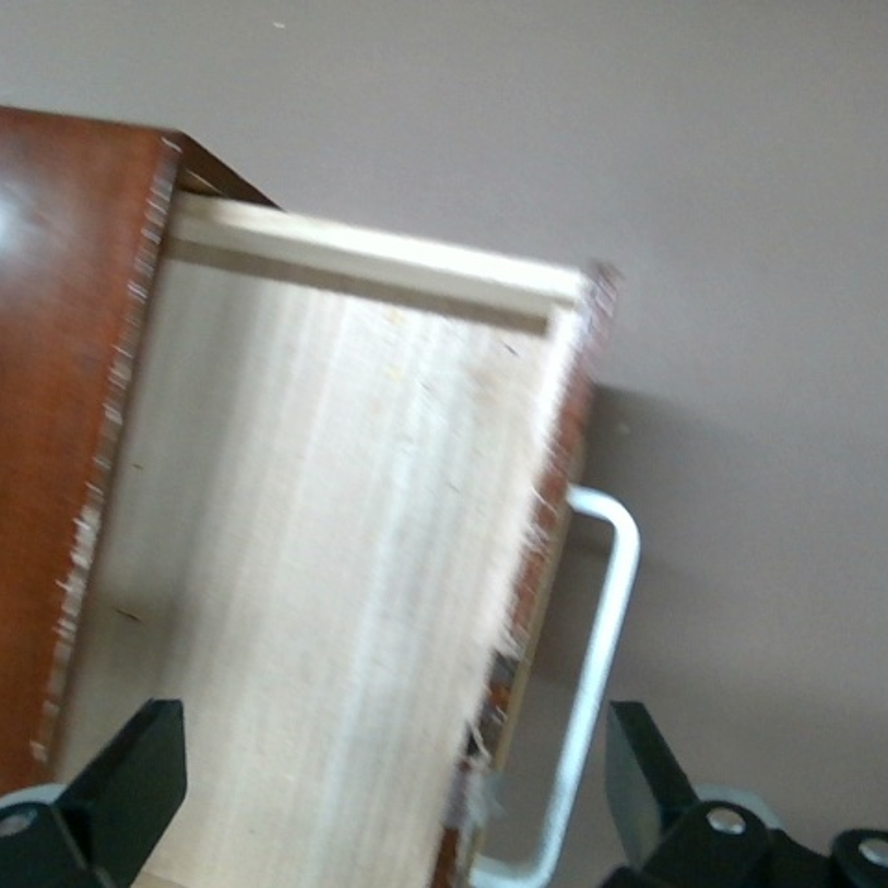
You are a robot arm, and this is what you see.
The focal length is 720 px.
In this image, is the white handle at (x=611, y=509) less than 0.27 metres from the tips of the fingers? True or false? True
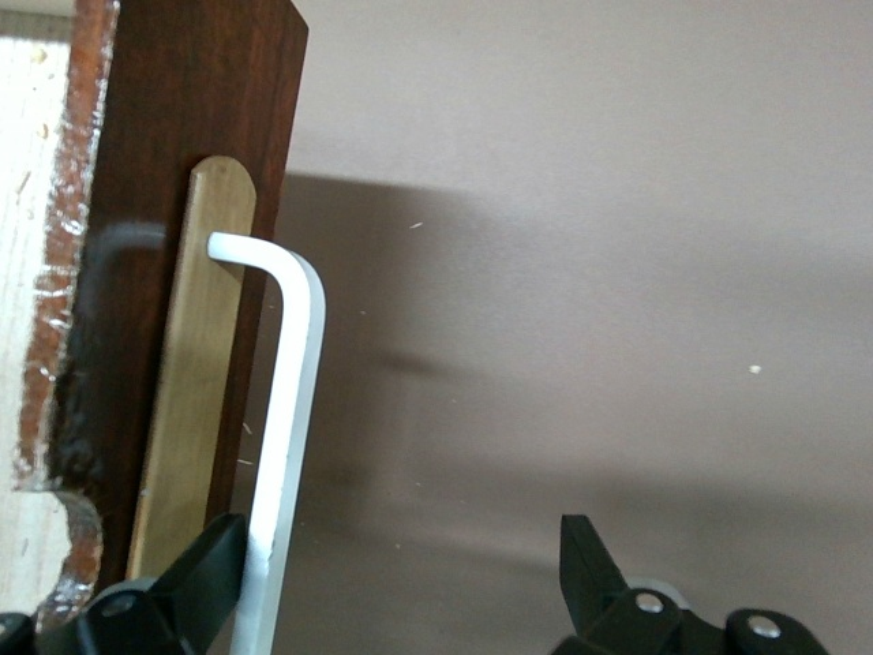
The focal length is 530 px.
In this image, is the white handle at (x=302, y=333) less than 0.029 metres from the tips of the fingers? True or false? False
